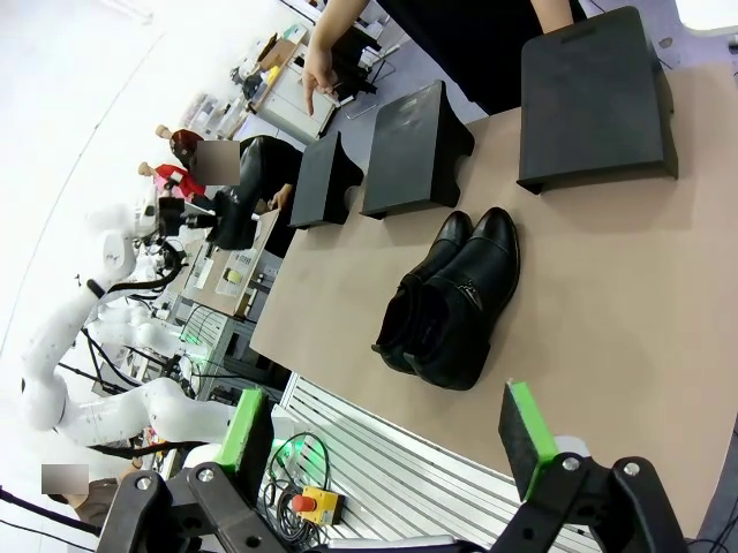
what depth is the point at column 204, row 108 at 475.9 centimeters
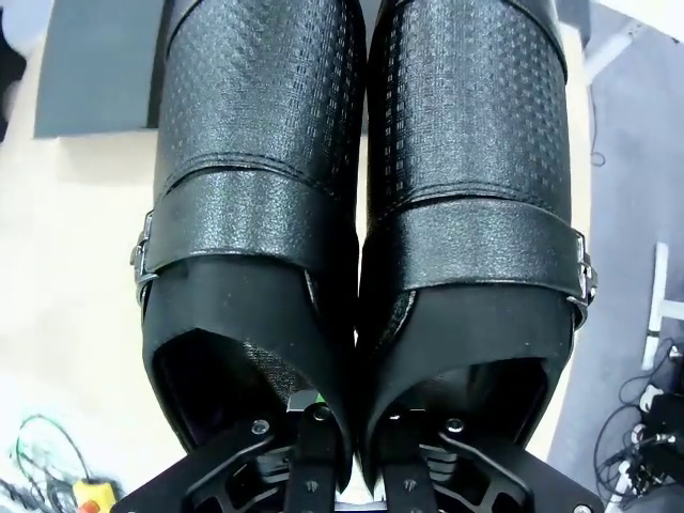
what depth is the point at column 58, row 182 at 43.8 centimeters
